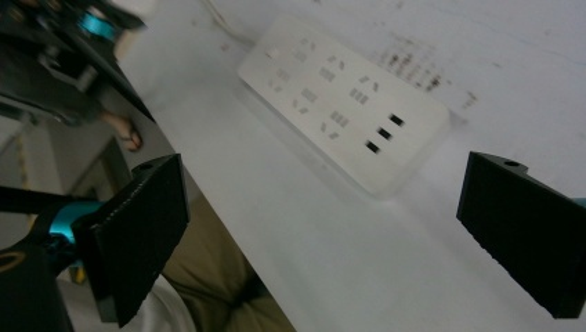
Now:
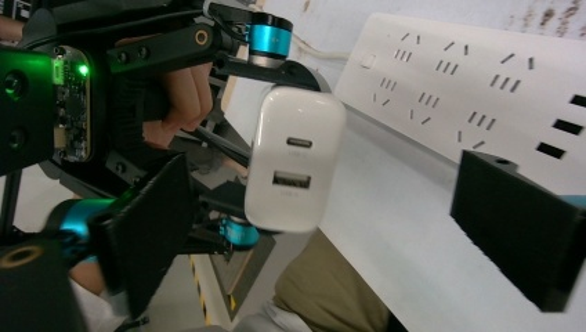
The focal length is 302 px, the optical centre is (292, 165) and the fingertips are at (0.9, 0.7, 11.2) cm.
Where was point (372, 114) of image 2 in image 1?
[265, 95]
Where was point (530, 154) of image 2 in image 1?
[362, 147]
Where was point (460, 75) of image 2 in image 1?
[334, 83]
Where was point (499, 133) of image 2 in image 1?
[349, 130]
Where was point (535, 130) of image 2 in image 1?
[368, 132]
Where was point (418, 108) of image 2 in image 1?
[300, 100]
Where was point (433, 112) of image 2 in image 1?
[310, 106]
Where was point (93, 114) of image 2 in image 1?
out of view
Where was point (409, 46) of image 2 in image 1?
[305, 50]
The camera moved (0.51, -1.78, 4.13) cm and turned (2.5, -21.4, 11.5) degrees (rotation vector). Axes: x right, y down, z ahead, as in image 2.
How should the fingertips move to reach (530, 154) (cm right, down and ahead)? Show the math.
In image 1: (362, 147)
Lens distortion: small, but the point shifts too little to triangulate reliably
Depth ≈ 16.8 cm
Right of the camera ≈ 13.4 cm
Down from the camera ≈ -0.6 cm
Offset = (right, down, depth) − fingertips = (13.4, -0.6, 16.8) − (0.9, 0.7, 11.2) = (12.5, -1.3, 5.6) cm
If I closed now, would that point be between the fingertips? no
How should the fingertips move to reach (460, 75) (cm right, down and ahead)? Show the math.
In image 1: (334, 83)
Lens distortion: small, but the point shifts too little to triangulate reliably
Depth ≈ 20.5 cm
Right of the camera ≈ 11.6 cm
Down from the camera ≈ -6.2 cm
Offset = (right, down, depth) − fingertips = (11.6, -6.2, 20.5) − (0.9, 0.7, 11.2) = (10.7, -6.9, 9.3) cm
If I closed now, would that point be between the fingertips? no
